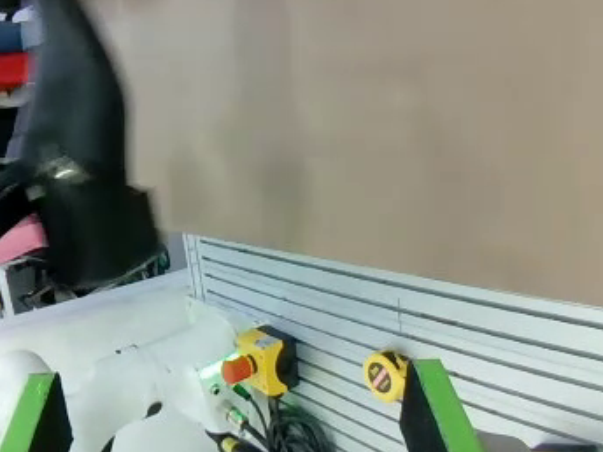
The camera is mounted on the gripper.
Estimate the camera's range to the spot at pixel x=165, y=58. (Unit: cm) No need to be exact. 74 centimetres.
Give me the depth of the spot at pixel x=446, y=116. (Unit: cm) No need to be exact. 43 centimetres.
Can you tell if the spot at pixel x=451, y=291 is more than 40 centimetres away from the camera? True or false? True.
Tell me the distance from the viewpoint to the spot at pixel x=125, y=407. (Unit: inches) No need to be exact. 36 inches.
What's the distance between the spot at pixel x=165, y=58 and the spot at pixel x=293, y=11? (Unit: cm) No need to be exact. 26 centimetres.
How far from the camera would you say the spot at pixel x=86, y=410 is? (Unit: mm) 873 millimetres.
